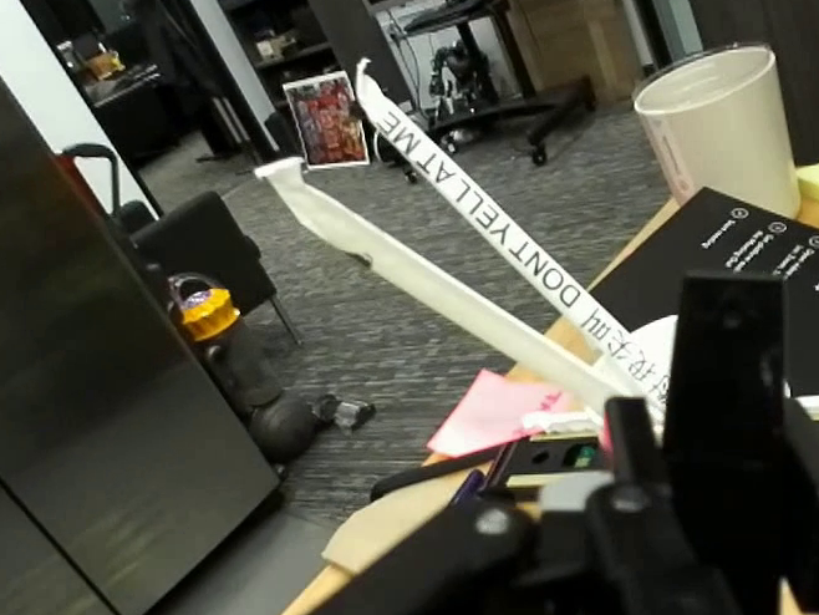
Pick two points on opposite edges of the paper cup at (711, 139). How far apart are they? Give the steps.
Real span: about 9.2 cm
Edges: (654, 150), (785, 127)
Span in the image = sqrt((785 - 654)^2 + (150 - 127)^2) = 133 px
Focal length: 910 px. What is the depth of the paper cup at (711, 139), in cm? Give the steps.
Distance from the camera = focal length * real span / span in the image = 910 * 9.2 / 133 = 62.9 cm
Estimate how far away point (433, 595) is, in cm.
10.3
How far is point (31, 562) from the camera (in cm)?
229.5
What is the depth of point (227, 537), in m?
2.809
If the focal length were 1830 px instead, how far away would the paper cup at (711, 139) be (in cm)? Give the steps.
Distance from the camera = focal length * real span / span in the image = 1830 * 9.2 / 133 = 126.6 cm
